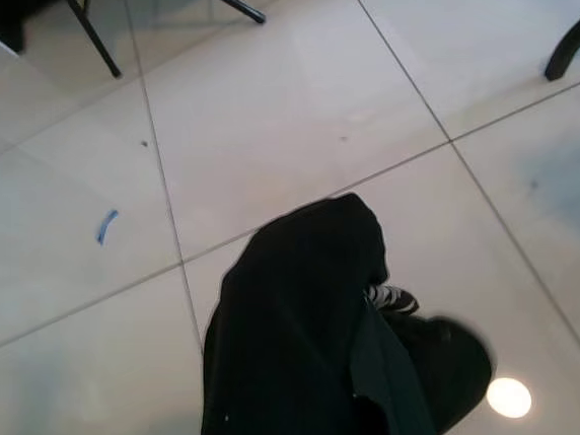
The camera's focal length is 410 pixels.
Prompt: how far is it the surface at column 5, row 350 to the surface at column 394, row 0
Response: Close to 124.2 cm.

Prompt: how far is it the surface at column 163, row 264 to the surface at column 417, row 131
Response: Close to 60.4 cm.

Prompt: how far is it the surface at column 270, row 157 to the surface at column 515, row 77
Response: Close to 52.2 cm.

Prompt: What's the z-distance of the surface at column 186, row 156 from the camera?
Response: Somewhere near 100.1 cm.

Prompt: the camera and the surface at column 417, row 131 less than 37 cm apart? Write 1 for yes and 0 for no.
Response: 0

